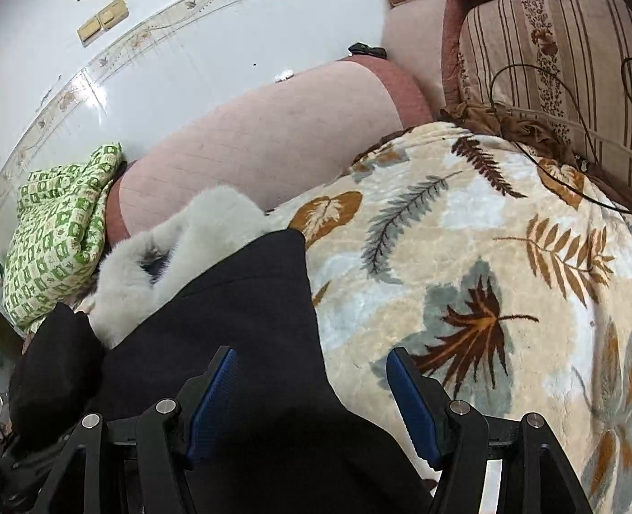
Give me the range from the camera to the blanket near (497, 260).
23.4 centimetres
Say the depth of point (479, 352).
18.0 centimetres
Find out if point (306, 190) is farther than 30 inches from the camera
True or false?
false
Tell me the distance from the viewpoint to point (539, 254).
21.9 centimetres
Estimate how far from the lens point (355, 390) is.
20.3 centimetres
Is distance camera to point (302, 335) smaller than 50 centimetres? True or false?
true
